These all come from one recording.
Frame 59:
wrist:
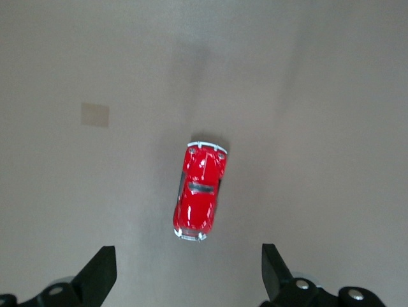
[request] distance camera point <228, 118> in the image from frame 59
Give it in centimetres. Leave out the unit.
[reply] 26.9
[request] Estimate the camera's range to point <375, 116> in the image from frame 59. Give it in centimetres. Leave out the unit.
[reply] 27.3
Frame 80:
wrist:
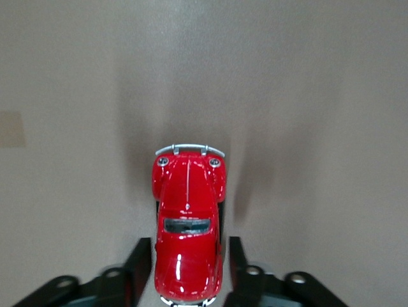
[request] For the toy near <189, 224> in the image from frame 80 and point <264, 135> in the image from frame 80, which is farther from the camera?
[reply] point <264, 135> in the image from frame 80
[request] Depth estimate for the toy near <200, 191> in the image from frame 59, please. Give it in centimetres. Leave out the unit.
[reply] 26.0
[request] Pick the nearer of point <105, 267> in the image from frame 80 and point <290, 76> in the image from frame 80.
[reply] point <290, 76> in the image from frame 80
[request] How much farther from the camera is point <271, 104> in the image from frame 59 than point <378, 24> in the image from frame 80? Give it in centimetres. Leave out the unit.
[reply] 11.6
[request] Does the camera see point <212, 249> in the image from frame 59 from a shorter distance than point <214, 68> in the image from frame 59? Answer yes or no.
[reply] no
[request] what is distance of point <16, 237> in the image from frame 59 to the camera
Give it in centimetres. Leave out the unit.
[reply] 29.9
